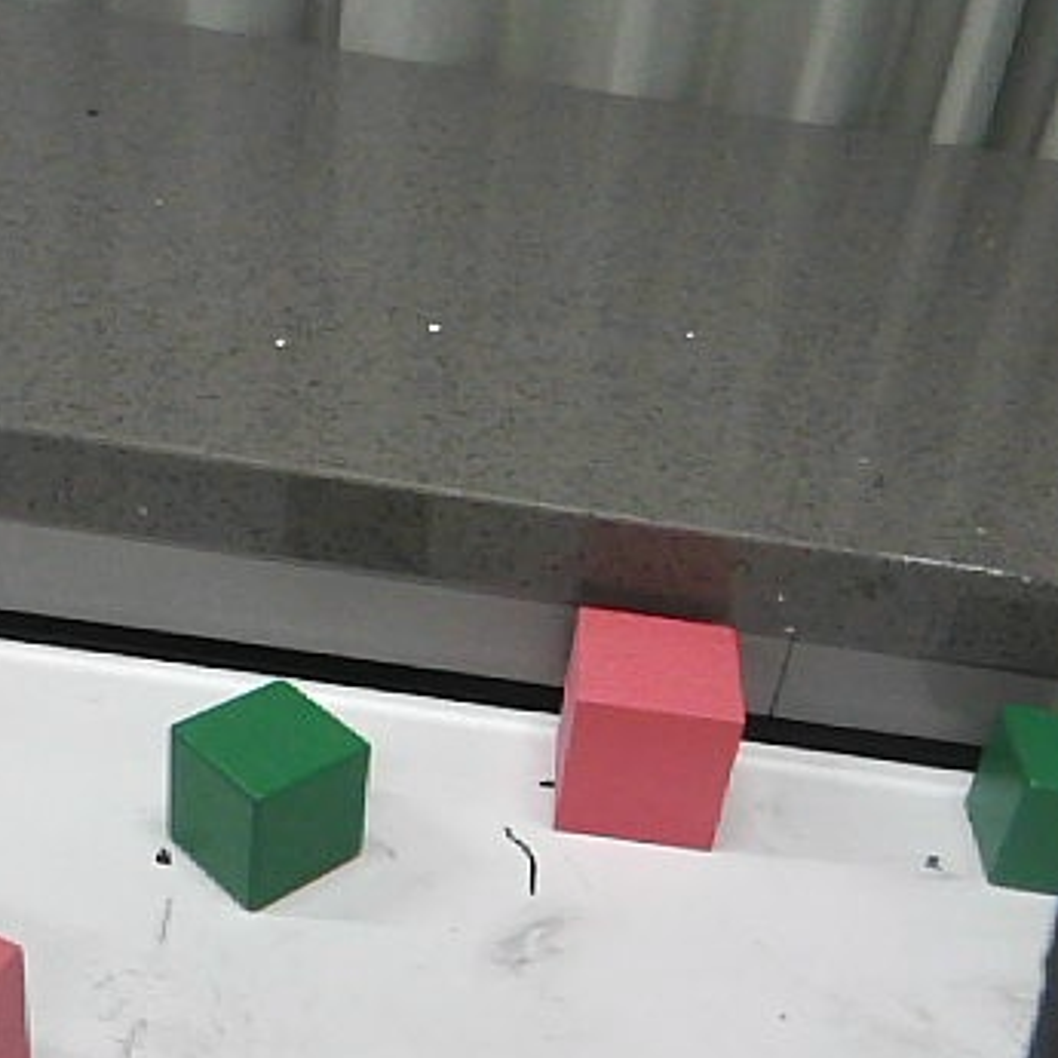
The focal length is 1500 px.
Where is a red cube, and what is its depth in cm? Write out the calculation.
Pixel: (654, 706)
Edges: (636, 840), (666, 621)
Span in pixels = √((666 - 636)² + (840 - 621)²) = 221 px
Real span ≈ 8.0 cm
Distance = focal length · real span / span in pixels = 1500 · 8.0 / 221 = 54.3 cm
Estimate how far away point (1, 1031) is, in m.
0.391
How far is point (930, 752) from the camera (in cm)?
60.8
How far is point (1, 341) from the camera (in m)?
0.602
